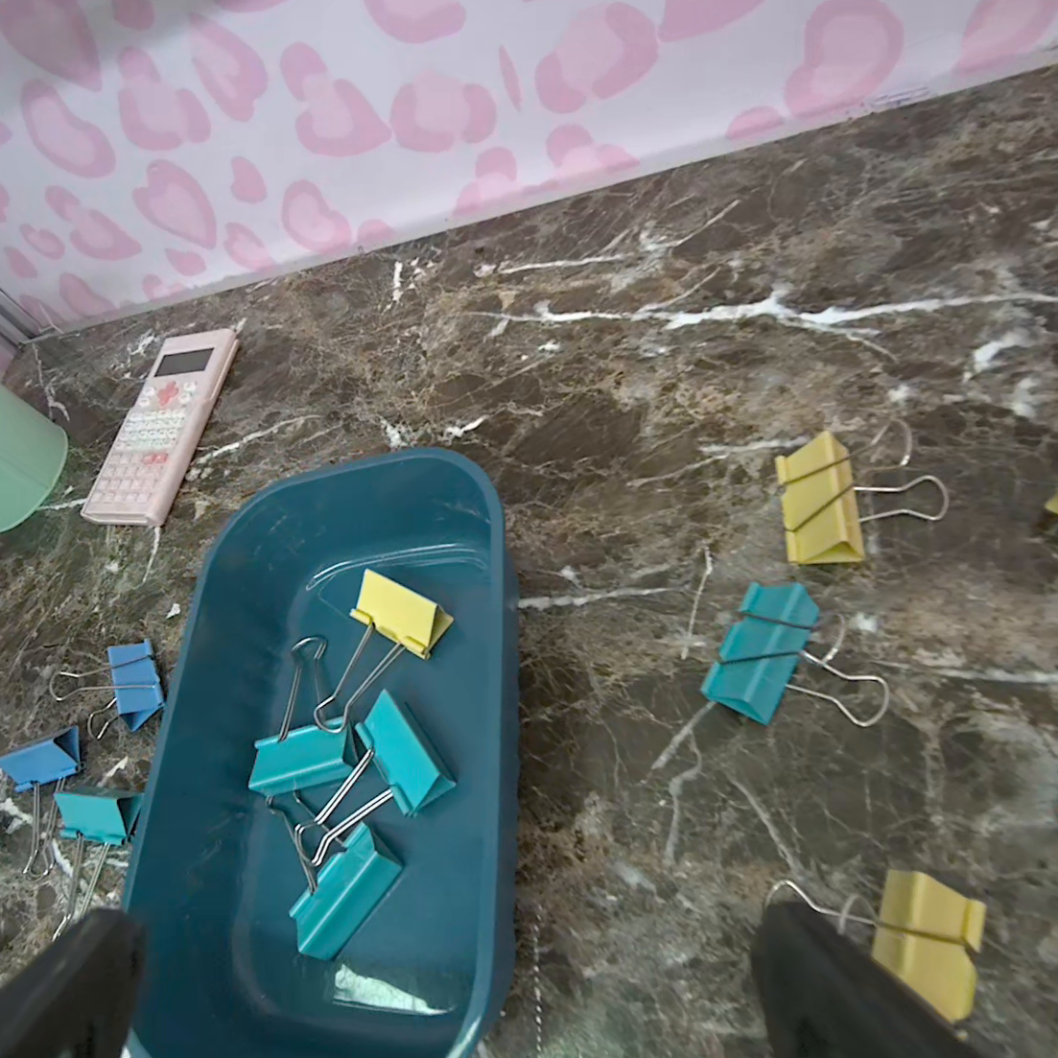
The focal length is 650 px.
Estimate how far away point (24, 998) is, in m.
0.074
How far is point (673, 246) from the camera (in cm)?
38.2
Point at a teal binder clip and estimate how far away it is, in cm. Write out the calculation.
Position in the image: (358, 877)
Opposite edges: (298, 950), (381, 846)
Apparent size = sqrt((381 - 298)^2 + (950 - 846)^2) = 133 px
Real size ≈ 5.5 cm
Distance from the camera = focal length * real size / apparent size = 650 * 5.5 / 133 = 26.9 cm
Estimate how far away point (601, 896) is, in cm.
25.8
